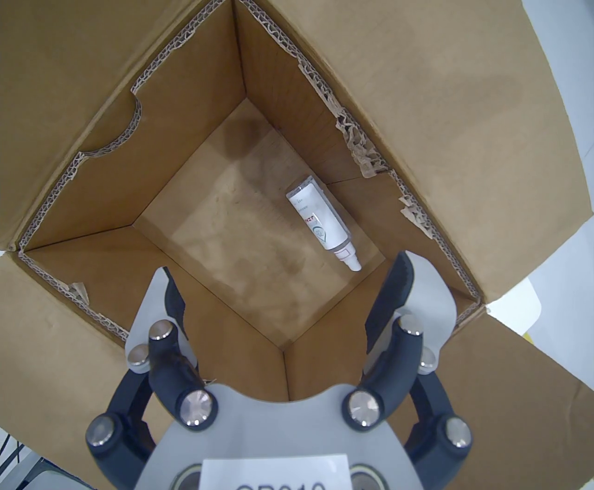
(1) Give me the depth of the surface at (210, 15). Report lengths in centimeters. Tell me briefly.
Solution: That's 12 cm.
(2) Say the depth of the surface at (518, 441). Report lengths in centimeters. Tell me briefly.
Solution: Somewhere near 12 cm.
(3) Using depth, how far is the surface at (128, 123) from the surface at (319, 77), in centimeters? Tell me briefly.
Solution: It comes to 13 cm.
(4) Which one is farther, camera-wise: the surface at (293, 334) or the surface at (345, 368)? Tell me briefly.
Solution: Looks like the surface at (293, 334).
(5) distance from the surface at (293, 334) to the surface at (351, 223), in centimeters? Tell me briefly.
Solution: Just about 19 cm.
